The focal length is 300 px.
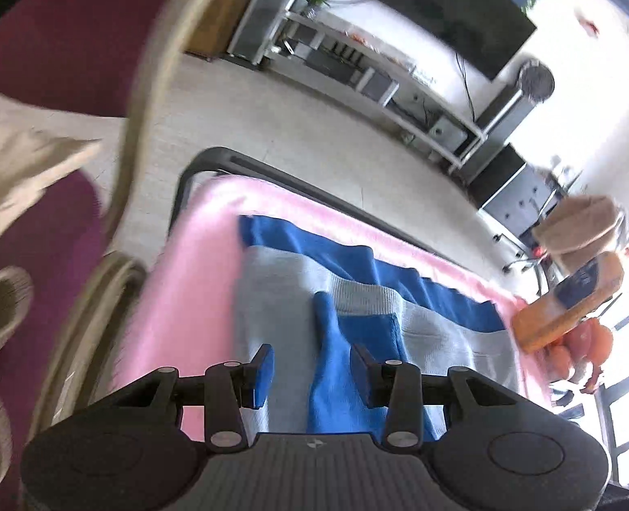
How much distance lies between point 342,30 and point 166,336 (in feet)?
6.917

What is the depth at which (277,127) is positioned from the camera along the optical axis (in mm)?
1373

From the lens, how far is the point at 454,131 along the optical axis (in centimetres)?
192.3

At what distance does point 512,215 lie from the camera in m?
2.046

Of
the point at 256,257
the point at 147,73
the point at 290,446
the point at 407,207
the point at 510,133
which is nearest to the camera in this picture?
the point at 290,446

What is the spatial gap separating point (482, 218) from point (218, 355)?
2.334 metres

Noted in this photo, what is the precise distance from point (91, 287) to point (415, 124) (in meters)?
2.221

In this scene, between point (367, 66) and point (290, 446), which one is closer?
point (290, 446)

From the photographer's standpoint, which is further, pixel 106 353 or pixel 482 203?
pixel 482 203

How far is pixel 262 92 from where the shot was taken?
156.2 centimetres

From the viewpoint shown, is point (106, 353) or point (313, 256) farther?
point (313, 256)

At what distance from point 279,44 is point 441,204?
1495 mm

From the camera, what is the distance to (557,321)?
398mm

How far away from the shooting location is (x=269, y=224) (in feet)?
1.055

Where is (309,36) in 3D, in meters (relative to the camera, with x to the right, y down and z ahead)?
(-0.039, -1.461, 1.627)

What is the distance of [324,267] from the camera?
0.330 m

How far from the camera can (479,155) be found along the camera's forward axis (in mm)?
2006

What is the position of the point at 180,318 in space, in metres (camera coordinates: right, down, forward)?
(-0.106, 0.048, 0.219)

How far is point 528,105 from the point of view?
162.4cm

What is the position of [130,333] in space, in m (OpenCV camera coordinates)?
(-0.139, 0.056, 0.192)

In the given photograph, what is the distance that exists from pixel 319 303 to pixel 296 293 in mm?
23

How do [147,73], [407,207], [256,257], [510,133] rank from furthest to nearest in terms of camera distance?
[510,133], [407,207], [256,257], [147,73]

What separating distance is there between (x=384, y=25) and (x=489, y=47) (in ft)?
2.493
